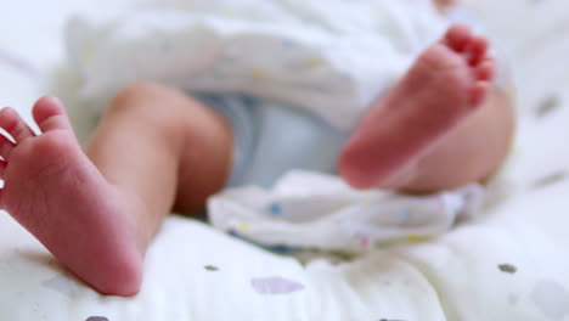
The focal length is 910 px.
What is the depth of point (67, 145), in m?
0.296
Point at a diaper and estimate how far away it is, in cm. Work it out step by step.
Pixel: (275, 139)
Opposite edges: (192, 95), (337, 157)
Size in pixels = sqrt((337 - 192)**2 + (157 - 95)**2) = 158 px
Real size ~ 7.5 cm
Distance from the camera = focal length * real size / size in pixels = 910 * 7.5 / 158 = 43.2 cm
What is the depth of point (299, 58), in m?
0.427
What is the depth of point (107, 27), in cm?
44.7
